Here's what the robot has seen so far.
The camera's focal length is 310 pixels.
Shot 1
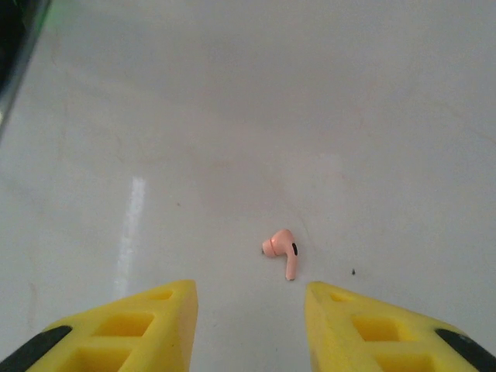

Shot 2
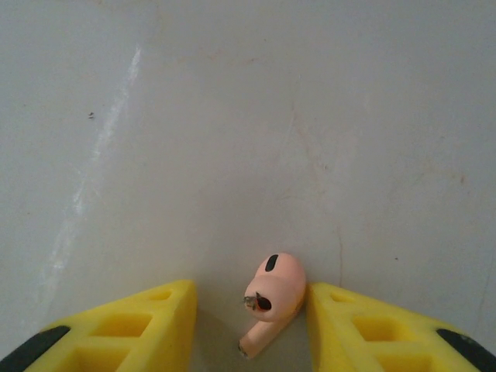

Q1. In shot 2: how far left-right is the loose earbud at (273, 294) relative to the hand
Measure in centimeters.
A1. The left/right displacement of the loose earbud at (273, 294) relative to the tool tip is 0.6 centimetres right.

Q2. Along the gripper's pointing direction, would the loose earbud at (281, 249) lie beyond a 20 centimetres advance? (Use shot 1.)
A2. No

